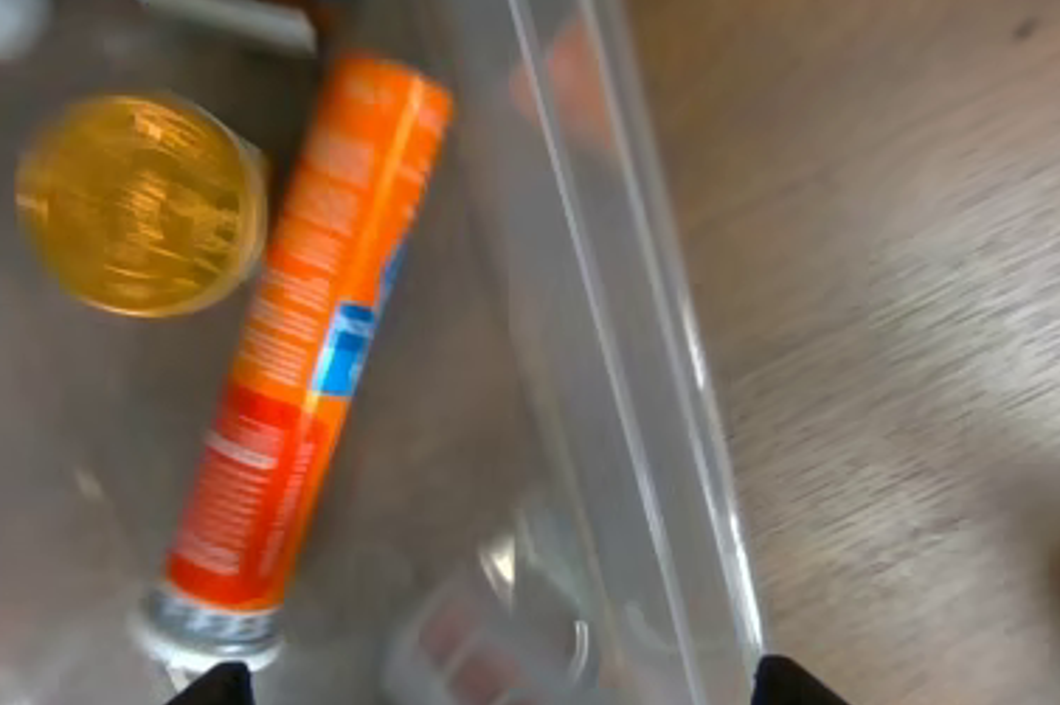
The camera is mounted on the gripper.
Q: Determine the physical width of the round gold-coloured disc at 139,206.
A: 1.6 inches.
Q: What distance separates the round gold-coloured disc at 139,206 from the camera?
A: 6.3 inches.
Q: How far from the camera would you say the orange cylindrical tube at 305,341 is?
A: 7.7 inches.
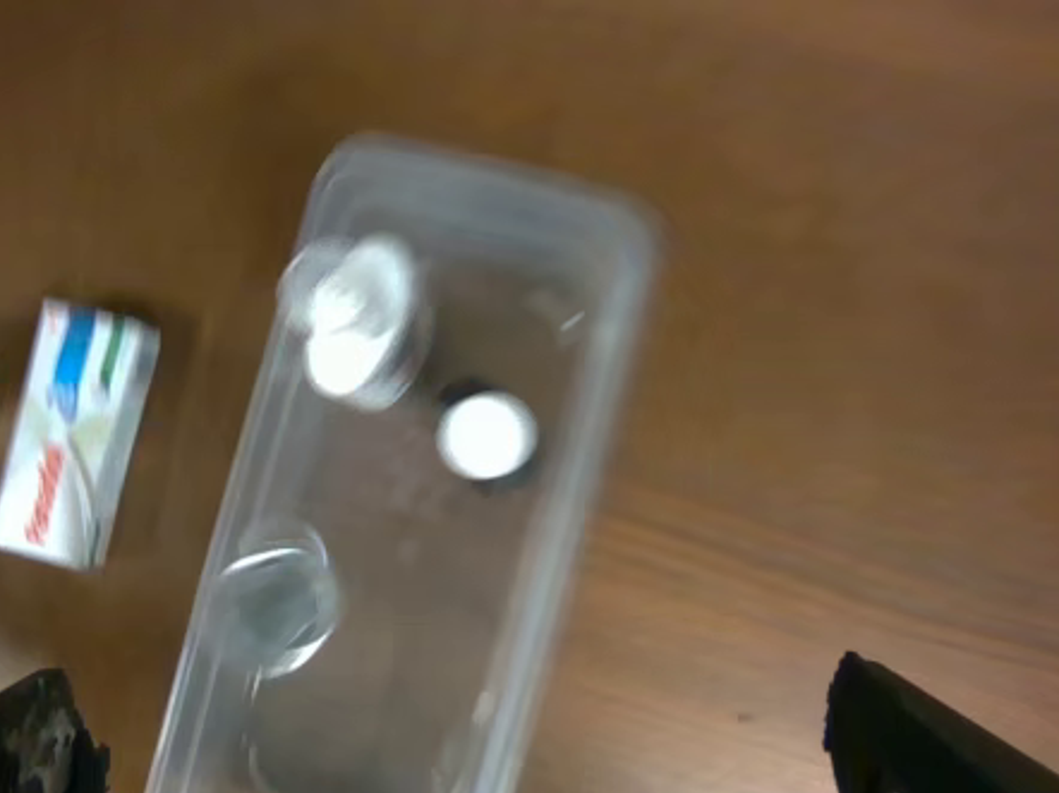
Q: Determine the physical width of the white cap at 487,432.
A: 1.4 inches.
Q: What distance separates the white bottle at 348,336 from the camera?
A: 11.5 inches.
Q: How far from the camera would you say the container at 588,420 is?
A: 15.3 inches.
